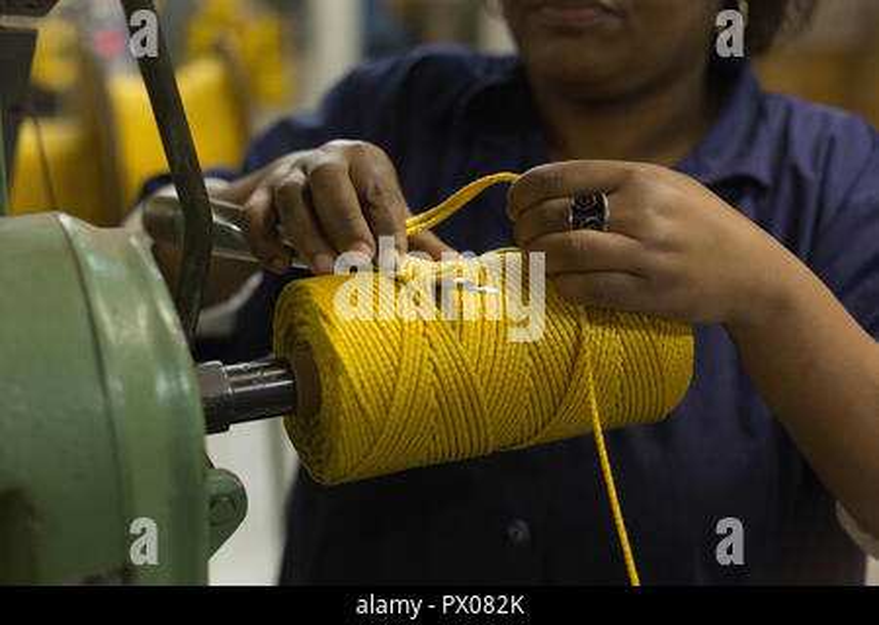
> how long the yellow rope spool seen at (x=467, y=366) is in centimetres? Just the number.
19
